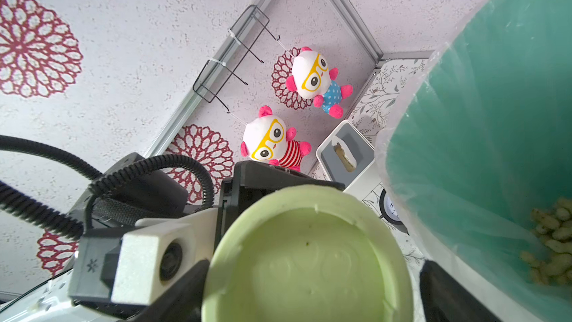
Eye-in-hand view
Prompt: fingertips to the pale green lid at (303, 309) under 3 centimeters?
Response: yes

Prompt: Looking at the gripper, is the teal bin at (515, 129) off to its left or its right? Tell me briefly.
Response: To bring the tool in line with the teal bin at (515, 129), nudge it right.

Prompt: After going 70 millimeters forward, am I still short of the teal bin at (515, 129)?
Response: yes

